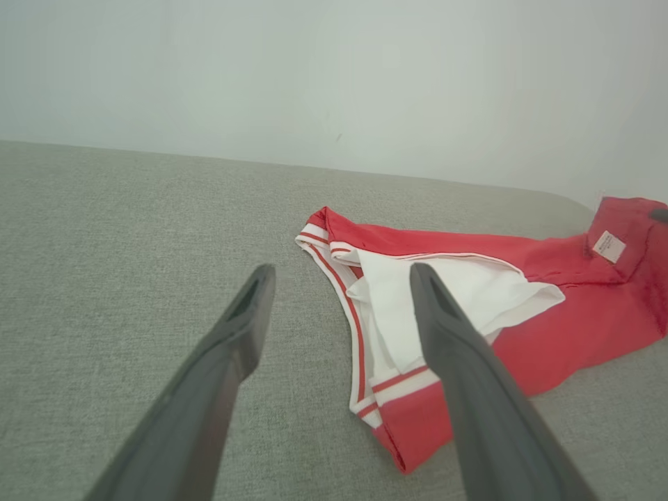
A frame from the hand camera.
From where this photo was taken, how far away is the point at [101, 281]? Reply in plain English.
Its depth is about 22 cm.
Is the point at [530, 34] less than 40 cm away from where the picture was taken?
no
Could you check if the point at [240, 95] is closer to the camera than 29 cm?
no
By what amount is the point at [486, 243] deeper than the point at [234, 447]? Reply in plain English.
The point at [486, 243] is farther by 16 cm.
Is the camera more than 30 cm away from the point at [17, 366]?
no
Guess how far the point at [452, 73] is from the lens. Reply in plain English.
Around 59 cm.
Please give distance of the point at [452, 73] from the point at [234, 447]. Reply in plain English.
Estimated: 64 cm.
